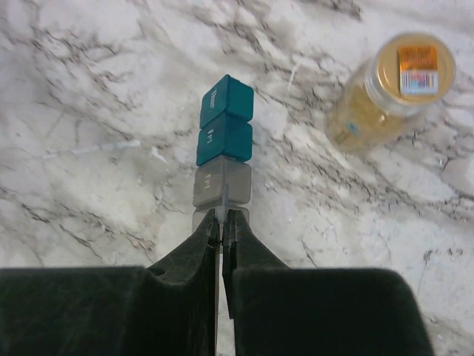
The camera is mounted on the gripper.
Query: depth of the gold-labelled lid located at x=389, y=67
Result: 0.145 m
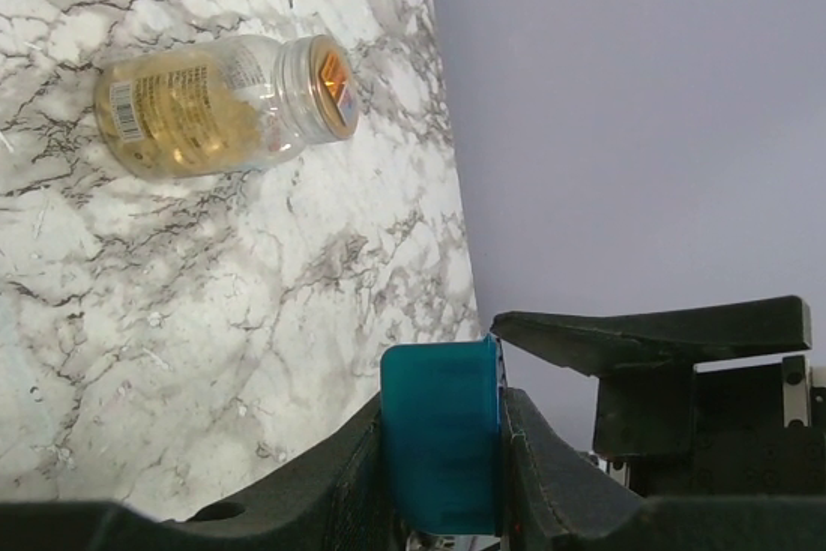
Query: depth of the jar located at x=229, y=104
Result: 0.218 m
